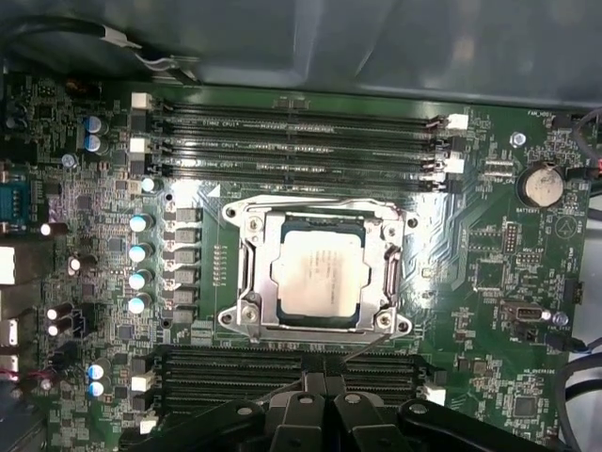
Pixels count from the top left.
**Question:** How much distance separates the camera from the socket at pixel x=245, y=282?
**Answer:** Approximately 19.3 centimetres.

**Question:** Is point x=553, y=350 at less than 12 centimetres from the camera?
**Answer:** Nope.

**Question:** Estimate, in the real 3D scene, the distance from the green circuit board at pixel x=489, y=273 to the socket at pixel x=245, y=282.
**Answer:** Approximately 13.2 centimetres.

